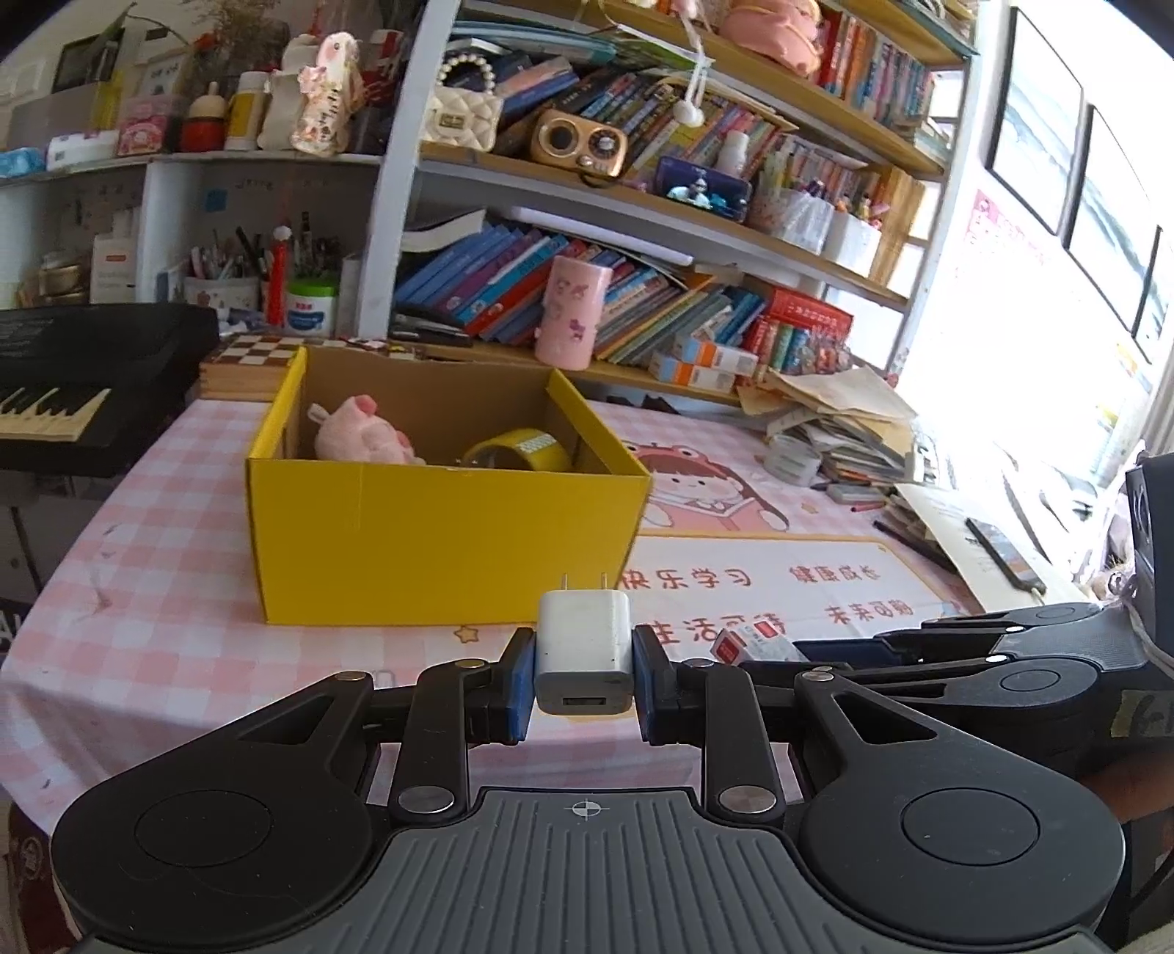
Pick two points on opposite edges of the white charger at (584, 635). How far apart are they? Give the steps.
Real span: about 3.1 cm
Opposite edges: (584, 590), (584, 715)
Apparent span = 715 - 590 = 125 px
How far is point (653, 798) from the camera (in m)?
0.060
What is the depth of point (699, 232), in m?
0.830
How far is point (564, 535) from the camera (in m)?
0.328
